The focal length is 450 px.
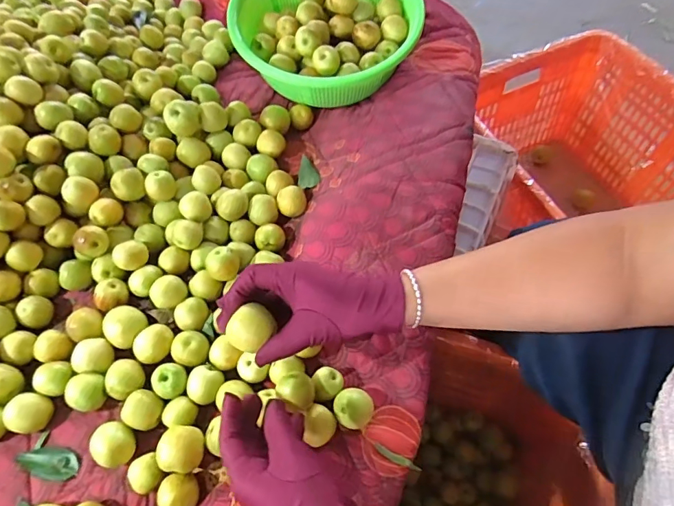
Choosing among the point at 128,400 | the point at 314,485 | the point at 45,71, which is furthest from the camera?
the point at 45,71

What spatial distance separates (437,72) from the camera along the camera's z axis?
64.3cm

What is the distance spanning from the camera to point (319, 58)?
61.3 cm

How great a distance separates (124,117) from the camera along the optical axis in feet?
1.95

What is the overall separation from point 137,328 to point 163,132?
0.907 feet

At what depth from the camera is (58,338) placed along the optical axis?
0.49 meters

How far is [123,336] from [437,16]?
25.85 inches

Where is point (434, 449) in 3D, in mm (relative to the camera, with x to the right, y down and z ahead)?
(162, 326, 748)

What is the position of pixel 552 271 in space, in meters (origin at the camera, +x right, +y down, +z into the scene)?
(0.171, 0.014, 0.356)

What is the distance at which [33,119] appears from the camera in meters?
0.58

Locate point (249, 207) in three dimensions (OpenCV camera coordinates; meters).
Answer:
(-0.108, -0.056, 0.555)

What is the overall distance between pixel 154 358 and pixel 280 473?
23.4 centimetres

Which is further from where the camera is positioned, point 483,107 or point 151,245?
point 483,107

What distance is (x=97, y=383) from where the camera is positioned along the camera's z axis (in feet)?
1.52

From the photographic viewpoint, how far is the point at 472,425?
2.460 ft

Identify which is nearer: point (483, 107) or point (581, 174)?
point (483, 107)

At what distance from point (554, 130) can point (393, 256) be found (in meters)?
0.82

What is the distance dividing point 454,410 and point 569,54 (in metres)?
0.76

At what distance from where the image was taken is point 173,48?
765 mm

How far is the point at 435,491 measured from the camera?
0.72 metres

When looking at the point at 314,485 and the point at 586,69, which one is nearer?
the point at 314,485

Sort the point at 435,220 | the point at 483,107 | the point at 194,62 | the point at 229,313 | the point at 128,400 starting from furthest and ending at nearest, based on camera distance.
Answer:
1. the point at 483,107
2. the point at 194,62
3. the point at 435,220
4. the point at 128,400
5. the point at 229,313

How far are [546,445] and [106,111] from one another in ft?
2.63
